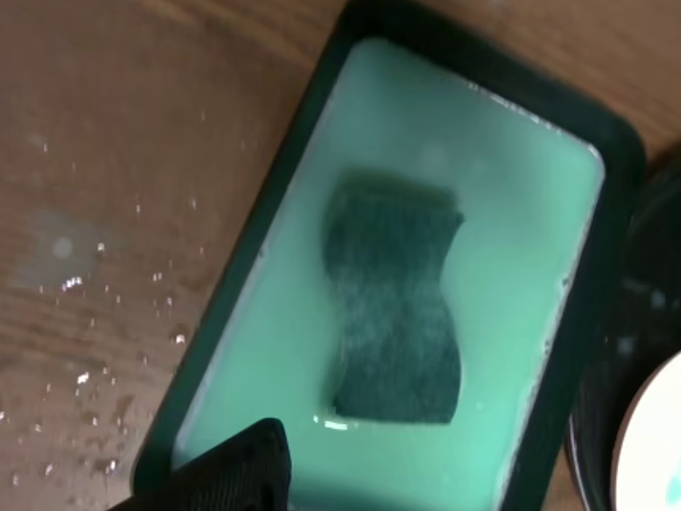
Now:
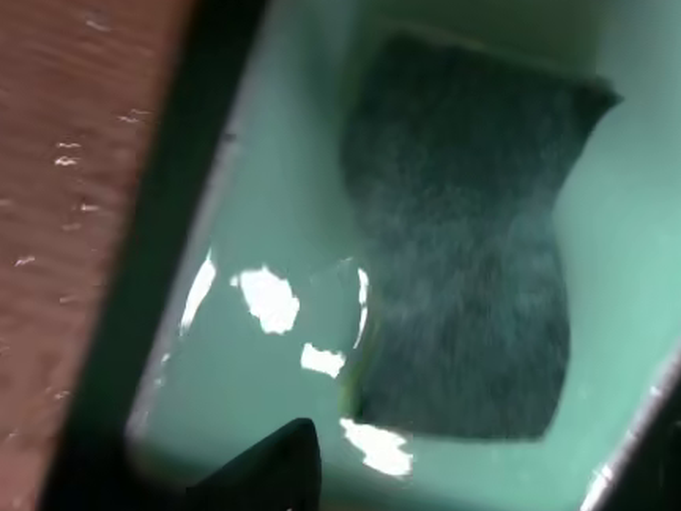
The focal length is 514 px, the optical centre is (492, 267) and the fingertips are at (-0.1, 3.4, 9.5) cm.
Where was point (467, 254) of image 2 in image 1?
[393, 302]
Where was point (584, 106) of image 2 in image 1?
[447, 222]
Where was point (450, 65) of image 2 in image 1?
[378, 208]
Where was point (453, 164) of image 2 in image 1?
[382, 254]
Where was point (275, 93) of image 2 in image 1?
[288, 231]
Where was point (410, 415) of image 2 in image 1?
[365, 405]
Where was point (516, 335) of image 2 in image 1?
[425, 351]
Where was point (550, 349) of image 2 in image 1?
[448, 364]
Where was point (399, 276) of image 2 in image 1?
[355, 321]
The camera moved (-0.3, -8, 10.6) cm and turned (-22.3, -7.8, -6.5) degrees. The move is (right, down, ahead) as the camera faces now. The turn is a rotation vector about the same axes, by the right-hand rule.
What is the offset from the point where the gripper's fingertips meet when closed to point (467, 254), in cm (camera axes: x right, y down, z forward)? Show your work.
In image 1: (393, 302)
Lens distortion: small
Corrected for the turn = (393, 302) rotated by (22.3, 7.8, 6.5) degrees = (470, 89)
Parallax in y = 89 − 254 = -165 px
Pixels from centre = 89 − 267 = -178 px
Depth = (focal length × move down − pixels from centre × move ahead) ÷ parallax = (514 × (-8) − (-178) × 10.6) ÷ (-165) = (-4112 − (-1886.8)) ÷ (-165) = -2225.2 ÷ (-165) = 13.5 cm
Right of the camera = (x − centre x) × depth ÷ focal length = (467 − 492) × 13.5 ÷ 514 = -0.7 cm
Down from the camera = (y − centre y) × depth ÷ focal length = (254 − 267) × 13.5 ÷ 514 = -0.3 cm
From the fingertips = (right, down, depth) − fingertips = (-0.7, -0.3, 13.5) − (-0.1, 3.4, 9.5) = (-0.6, -3.7, 4.0) cm
Between the fingers? no
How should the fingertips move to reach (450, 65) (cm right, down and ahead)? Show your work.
In image 1: (378, 208)
Lens distortion: small
Corrected for the turn = (378, 208) rotated by (22.3, 7.8, 6.5) degrees = (460, -23)
Parallax in y = -23 − 65 = -88 px
Pixels from centre = -23 − 267 = -290 px
Depth = (focal length × move down − pixels from centre × move ahead) ÷ parallax = (514 × (-8) − (-290) × 10.6) ÷ (-88) = (-4112 − (-3074)) ÷ (-88) = -1038 ÷ (-88) = 11.8 cm
Right of the camera = (x − centre x) × depth ÷ focal length = (450 − 492) × 11.8 ÷ 514 = -1.0 cm
Down from the camera = (y − centre y) × depth ÷ focal length = (65 − 267) × 11.8 ÷ 514 = -4.6 cm
From the fingertips = (right, down, depth) − fingertips = (-1.0, -4.6, 11.8) − (-0.1, 3.4, 9.5) = (-0.9, -8.0, 2.3) cm
Between the fingers? no
